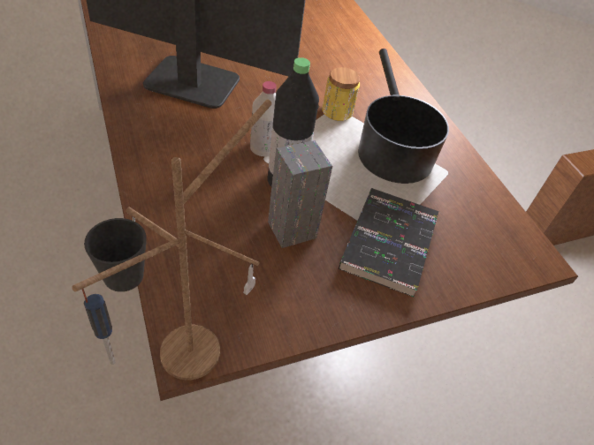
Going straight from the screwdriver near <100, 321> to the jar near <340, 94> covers 0.92 m.
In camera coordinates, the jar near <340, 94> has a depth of 1.34 m.
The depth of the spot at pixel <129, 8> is 1.34 m.
